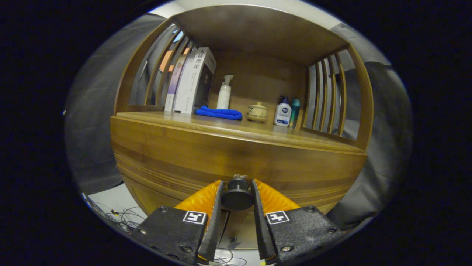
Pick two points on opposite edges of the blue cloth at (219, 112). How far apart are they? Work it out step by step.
Real span ≈ 13.6 cm
Opposite edges: (196, 109), (242, 116)
Span in pixels = √((242 - 196)² + (116 - 109)²) = 47 px
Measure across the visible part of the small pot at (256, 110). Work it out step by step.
Real span ≈ 6.5 cm
Opposite edges: (248, 108), (267, 110)
Span in pixels = √((267 - 248)² + (110 - 108)²) = 19 px
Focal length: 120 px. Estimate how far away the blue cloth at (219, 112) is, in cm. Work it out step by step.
Distance = focal length · real span / span in pixels = 120 · 13.6 / 47 = 34.7 cm
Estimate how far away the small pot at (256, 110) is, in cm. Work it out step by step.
Distance = focal length · real span / span in pixels = 120 · 6.5 / 19 = 41.1 cm
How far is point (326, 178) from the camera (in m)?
0.14
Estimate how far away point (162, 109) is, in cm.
31.3
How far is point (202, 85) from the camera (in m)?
0.35
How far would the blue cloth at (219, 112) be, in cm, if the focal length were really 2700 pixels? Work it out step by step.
Distance = focal length · real span / span in pixels = 2700 · 13.6 / 47 = 781.3 cm
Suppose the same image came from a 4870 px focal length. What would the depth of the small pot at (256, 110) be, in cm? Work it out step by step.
Distance = focal length · real span / span in pixels = 4870 · 6.5 / 19 = 1666.1 cm
